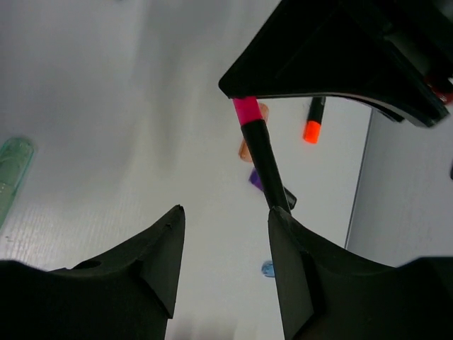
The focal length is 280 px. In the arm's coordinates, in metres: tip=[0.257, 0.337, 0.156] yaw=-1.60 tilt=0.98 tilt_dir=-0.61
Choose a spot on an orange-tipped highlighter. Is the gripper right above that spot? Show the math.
Orange-tipped highlighter: pixel (312, 131)
Spot straight below the gripper: (120, 183)
Gap right in the image ~ 0.316 m
Gap up in the image ~ 0.063 m
Image right, in the arm's axes = (cos(yaw), sin(yaw)) = (cos(-1.60), sin(-1.60)) = (-0.029, -1.000)
Image up, in the arm's axes = (-sin(yaw), cos(yaw)) = (1.000, -0.029)
Move = gap right * image right + gap up * image up = 0.316 * (-0.029, -1.000) + 0.063 * (1.000, -0.029) = (0.054, -0.318) m
Goal = tip + move = (0.257, 0.337) + (0.054, -0.318) = (0.311, 0.019) m
Distance to move = sqrt(0.054**2 + (-0.318)**2) = 0.323 m
Lined up (within 0.02 m)? 0.323 >= 0.02, so no
